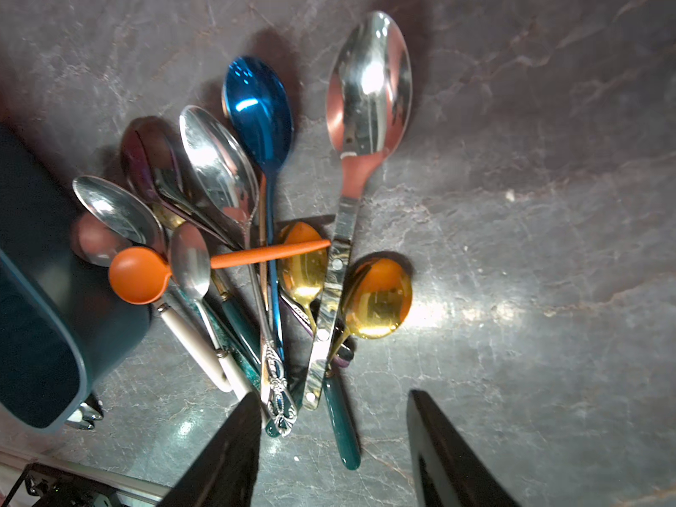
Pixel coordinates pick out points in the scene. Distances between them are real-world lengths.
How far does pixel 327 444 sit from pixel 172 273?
17.7 cm

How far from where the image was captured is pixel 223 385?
0.237 m

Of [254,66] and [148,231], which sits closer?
[254,66]

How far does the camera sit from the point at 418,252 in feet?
0.543

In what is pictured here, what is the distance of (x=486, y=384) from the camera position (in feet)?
0.590

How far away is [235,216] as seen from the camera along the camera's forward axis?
0.184 m

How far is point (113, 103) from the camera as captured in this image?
0.639ft

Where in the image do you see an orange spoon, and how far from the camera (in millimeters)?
(140,275), 212 millimeters

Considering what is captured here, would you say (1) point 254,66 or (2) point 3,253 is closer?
(1) point 254,66

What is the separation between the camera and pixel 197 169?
0.575 feet

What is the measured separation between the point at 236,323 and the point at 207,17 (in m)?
0.180

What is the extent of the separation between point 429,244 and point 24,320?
37.9 cm

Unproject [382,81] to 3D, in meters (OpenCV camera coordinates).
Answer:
(0.019, -0.070, 0.123)

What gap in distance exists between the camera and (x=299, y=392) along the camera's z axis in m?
0.215

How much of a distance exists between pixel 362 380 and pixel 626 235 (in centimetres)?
16.7

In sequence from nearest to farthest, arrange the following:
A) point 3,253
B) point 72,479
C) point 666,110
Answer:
point 666,110 < point 3,253 < point 72,479

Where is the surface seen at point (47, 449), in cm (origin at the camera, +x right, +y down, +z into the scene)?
(-43.8, 27.6, 42.8)

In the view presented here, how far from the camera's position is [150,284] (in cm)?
21.3
